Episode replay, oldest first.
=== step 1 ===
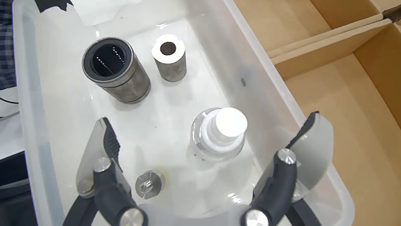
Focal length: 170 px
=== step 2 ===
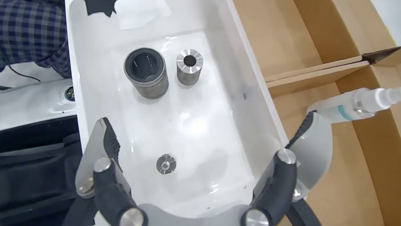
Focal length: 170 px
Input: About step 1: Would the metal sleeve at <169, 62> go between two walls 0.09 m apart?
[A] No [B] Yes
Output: [B] Yes
